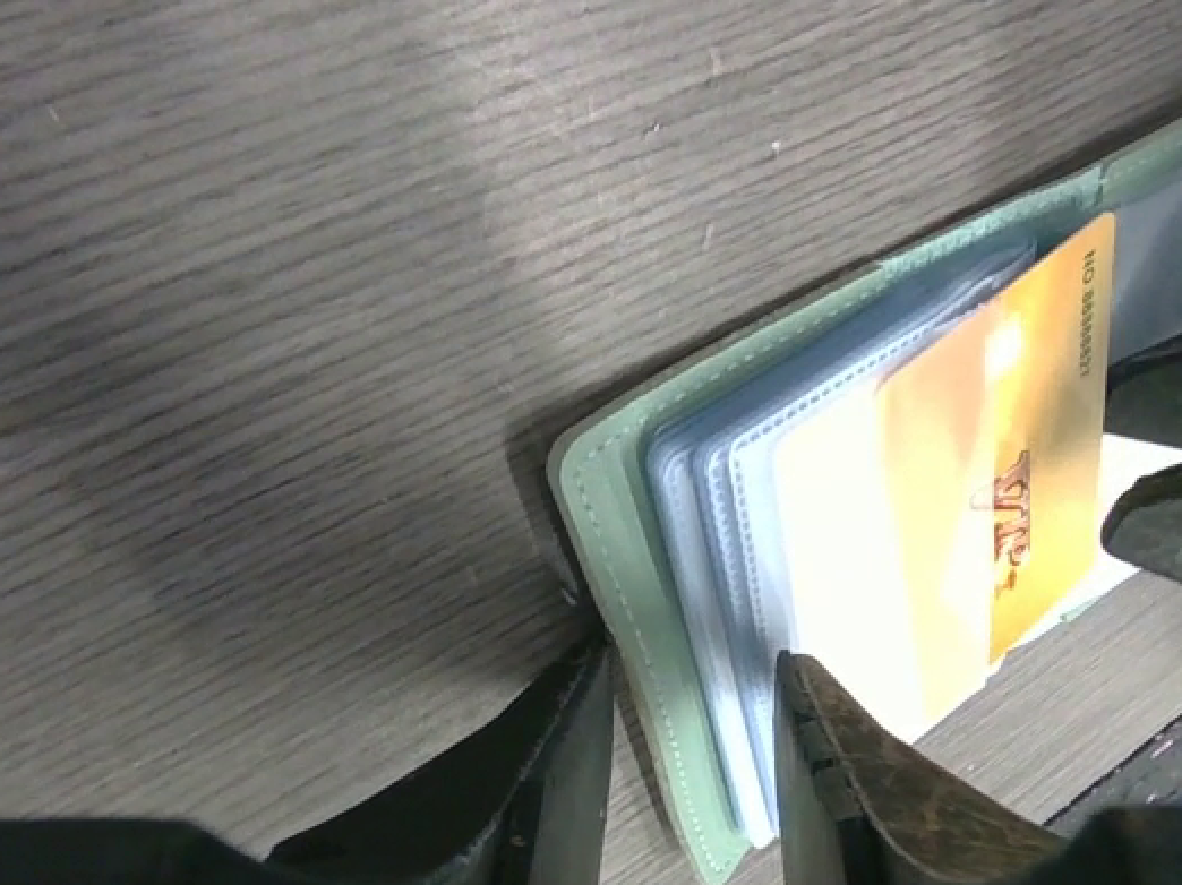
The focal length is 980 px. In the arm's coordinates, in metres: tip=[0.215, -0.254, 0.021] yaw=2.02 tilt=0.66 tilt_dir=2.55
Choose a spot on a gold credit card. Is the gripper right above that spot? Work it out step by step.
Gold credit card: pixel (1004, 453)
Going straight down, the gripper lands at: (683, 666)
Offset right in the picture ≈ 0.062 m
Offset up in the picture ≈ 0.021 m
Picture right, in the arm's axes = (cos(yaw), sin(yaw)) = (cos(2.02), sin(2.02)) = (-0.434, 0.901)
Picture up, in the arm's axes = (-sin(yaw), cos(yaw)) = (-0.901, -0.434)
Move = offset right × picture right + offset up × picture up = 0.062 × (-0.434, 0.901) + 0.021 × (-0.901, -0.434) = (-0.046, 0.047) m
New position = tip + move = (0.215, -0.254) + (-0.046, 0.047) = (0.169, -0.207) m
Length of the move = √((-0.046)² + 0.047²) = 0.066 m
Lined up (within 0.02 m)? 0.066 ≥ 0.02, so no
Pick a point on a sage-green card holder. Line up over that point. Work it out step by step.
Sage-green card holder: pixel (617, 490)
Going straight down, the gripper lands at: (683, 666)
Offset right in the picture ≈ -0.009 m
Offset up in the picture ≈ 0.032 m
Picture right, in the arm's axes = (cos(yaw), sin(yaw)) = (cos(2.02), sin(2.02)) = (-0.434, 0.901)
Picture up, in the arm's axes = (-sin(yaw), cos(yaw)) = (-0.901, -0.434)
Move = offset right × picture right + offset up × picture up = -0.009 × (-0.434, 0.901) + 0.032 × (-0.901, -0.434) = (-0.025, -0.022) m
New position = tip + move = (0.215, -0.254) + (-0.025, -0.022) = (0.190, -0.276) m
Length of the move = √((-0.025)² + (-0.022)²) = 0.033 m
Lined up already (within 0.02 m)? 0.033 ≥ 0.02, so no
